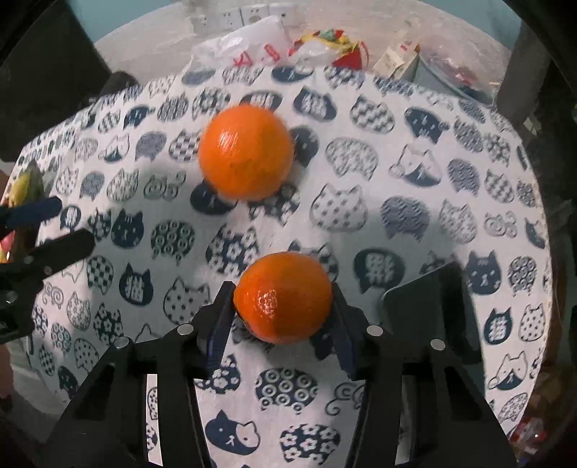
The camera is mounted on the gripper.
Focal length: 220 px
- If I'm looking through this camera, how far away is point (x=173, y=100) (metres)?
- ~0.189 metres.
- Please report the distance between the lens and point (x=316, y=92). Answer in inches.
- ~6.6 inches.
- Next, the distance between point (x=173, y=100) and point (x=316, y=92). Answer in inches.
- ~5.9 inches.
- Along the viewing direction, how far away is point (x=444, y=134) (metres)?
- ~0.148 metres.
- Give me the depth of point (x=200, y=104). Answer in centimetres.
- ~18.2 centimetres.
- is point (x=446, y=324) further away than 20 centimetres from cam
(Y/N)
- N.
